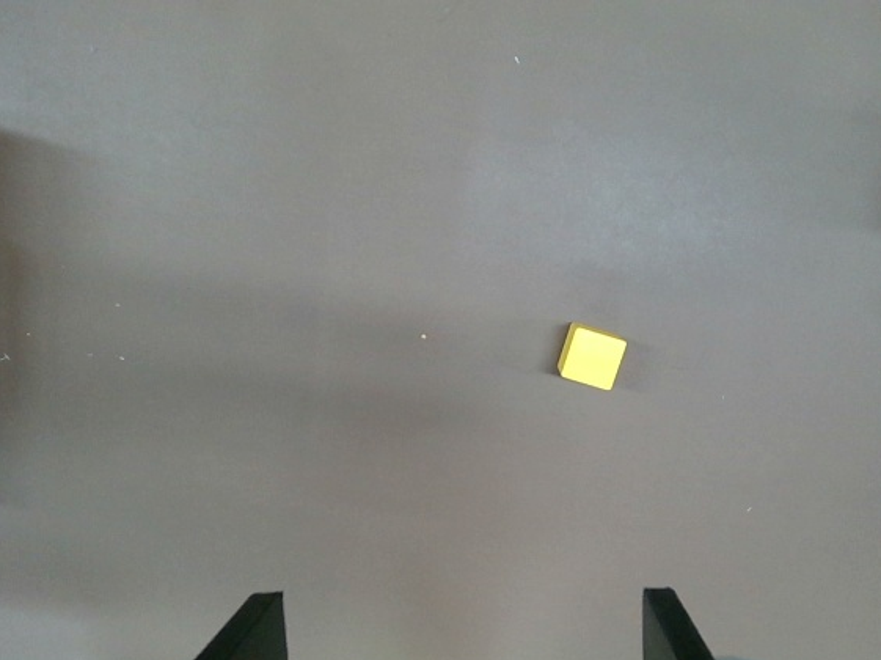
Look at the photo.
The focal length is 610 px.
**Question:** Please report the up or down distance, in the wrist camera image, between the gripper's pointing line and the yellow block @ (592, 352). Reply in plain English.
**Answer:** Measured in the wrist cam image, the yellow block @ (592, 352)'s vertical distance from the end effector's aim line is 1.5 inches up.

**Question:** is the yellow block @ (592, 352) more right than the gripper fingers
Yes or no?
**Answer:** Yes

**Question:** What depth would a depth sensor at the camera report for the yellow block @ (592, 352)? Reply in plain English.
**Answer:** The yellow block @ (592, 352) has a depth from the camera of 22.3 inches.

